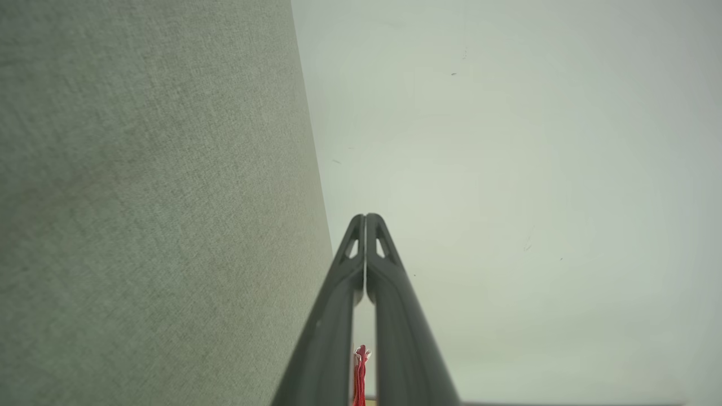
Find the distance between pixel (621, 254) and the camera. Give it in cm. 55.4 centimetres
Which sits in front relative to the camera, pixel (67, 308) or pixel (602, 219)? pixel (67, 308)
Give the depth of pixel (79, 271) relative to the camera. Give it in cm. 11.4 centimetres
Give me the depth of pixel (582, 151). Give it in cm. 47.8 centimetres
